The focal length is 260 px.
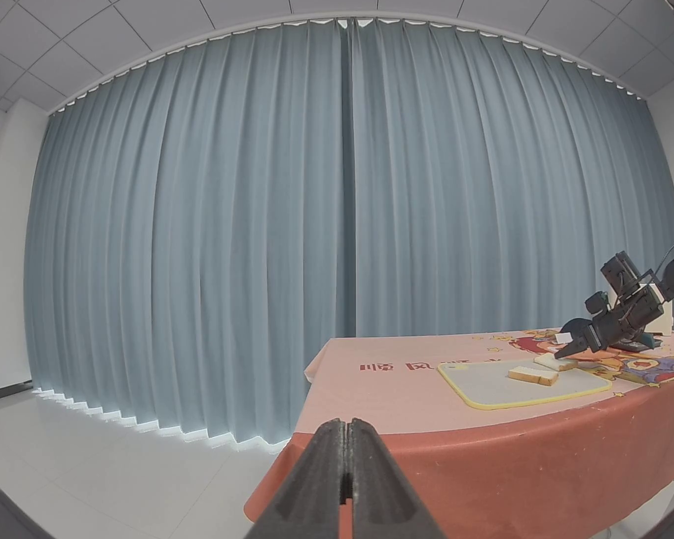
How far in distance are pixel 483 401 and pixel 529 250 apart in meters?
1.368

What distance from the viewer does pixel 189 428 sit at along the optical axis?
125.9 cm

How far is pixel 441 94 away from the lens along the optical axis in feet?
4.579

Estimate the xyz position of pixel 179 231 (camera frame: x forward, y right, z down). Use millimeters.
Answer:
(1367, -913, -238)

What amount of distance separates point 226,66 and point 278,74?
16.71 inches

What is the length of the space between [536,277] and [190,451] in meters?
2.193

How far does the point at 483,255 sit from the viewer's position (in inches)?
50.85

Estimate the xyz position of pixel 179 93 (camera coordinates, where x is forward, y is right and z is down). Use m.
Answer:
(1.463, -1.098, -1.266)

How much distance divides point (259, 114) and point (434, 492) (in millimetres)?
1777

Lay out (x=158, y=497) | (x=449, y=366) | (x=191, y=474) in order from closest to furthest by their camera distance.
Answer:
(x=449, y=366) < (x=158, y=497) < (x=191, y=474)

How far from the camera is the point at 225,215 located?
136.4 cm

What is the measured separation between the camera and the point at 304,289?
4.258 ft

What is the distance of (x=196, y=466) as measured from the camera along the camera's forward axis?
986 mm

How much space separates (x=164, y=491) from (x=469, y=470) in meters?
1.323

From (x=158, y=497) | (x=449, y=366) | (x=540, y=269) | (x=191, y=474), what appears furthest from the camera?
(x=540, y=269)

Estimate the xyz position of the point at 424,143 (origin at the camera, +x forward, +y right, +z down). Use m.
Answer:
(1.348, 0.488, -0.714)

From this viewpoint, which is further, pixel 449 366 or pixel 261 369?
pixel 261 369

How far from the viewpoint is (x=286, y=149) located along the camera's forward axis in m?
1.383

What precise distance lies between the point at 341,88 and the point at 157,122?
1258mm

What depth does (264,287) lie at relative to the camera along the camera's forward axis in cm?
131.3

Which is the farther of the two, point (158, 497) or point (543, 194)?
point (543, 194)

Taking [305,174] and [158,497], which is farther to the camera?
[305,174]

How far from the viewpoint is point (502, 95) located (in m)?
1.375
